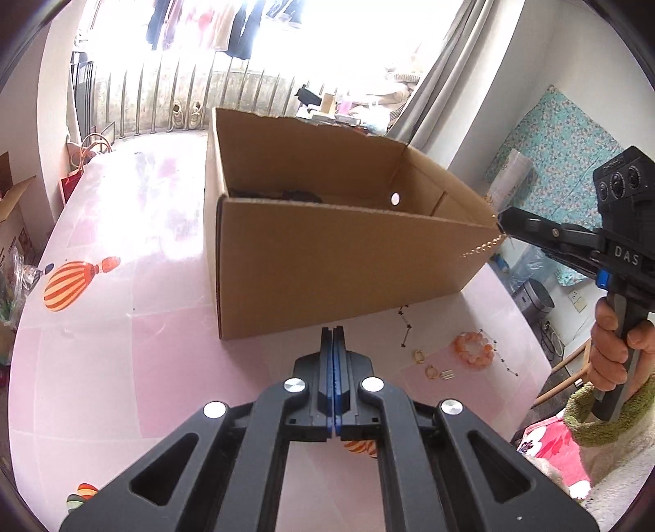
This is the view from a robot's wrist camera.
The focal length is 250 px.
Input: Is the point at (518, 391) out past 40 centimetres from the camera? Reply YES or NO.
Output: NO
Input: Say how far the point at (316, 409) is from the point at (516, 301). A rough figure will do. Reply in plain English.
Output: ~150 centimetres
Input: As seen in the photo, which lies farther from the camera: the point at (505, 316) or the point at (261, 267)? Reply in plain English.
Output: The point at (505, 316) is the farther one.
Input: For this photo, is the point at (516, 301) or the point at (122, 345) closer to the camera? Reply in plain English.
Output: The point at (122, 345) is closest.
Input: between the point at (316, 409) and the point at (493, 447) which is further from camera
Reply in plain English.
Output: Looks like the point at (316, 409).
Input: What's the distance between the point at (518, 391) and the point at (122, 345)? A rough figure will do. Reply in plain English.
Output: Somewhere around 39 centimetres.
